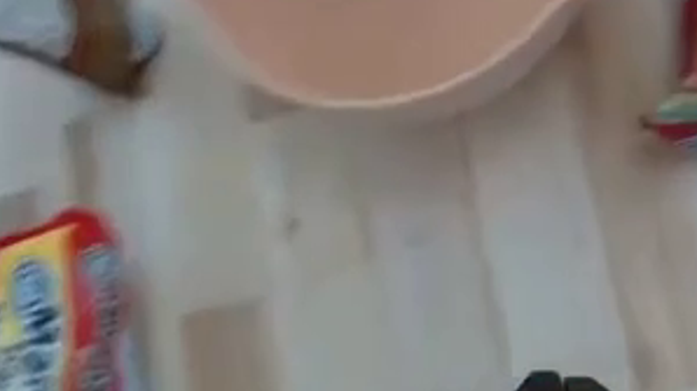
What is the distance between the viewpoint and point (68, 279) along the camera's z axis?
296 mm

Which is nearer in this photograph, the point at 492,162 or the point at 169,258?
the point at 492,162

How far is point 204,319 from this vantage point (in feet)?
1.077

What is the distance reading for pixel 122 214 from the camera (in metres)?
0.355

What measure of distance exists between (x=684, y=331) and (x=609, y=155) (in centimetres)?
7.2

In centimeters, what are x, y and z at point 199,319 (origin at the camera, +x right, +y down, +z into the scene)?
(-6.0, 5.2, 32.9)

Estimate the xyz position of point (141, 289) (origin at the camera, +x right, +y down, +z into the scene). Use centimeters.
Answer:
(-8.6, 4.1, 34.3)

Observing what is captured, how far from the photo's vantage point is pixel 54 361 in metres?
0.290

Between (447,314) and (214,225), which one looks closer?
(447,314)

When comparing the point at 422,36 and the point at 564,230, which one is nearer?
the point at 564,230

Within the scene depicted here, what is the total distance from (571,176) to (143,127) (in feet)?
0.626

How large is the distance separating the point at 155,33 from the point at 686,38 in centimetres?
23.1

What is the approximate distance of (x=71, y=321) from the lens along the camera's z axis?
29.3cm

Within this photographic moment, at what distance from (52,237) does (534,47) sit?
0.612 ft

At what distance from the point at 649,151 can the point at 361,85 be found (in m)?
0.114

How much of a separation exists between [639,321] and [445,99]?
109 mm

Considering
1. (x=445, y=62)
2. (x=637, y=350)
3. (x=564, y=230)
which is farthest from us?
(x=445, y=62)

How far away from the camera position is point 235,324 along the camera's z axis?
323 millimetres

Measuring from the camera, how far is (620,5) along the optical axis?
29.4 centimetres

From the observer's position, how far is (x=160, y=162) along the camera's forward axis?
1.164ft

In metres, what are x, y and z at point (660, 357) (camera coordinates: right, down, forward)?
(0.112, 0.058, 0.256)

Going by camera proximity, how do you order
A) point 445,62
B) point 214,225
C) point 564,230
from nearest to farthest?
point 564,230 < point 445,62 < point 214,225

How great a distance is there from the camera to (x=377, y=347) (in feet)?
0.975
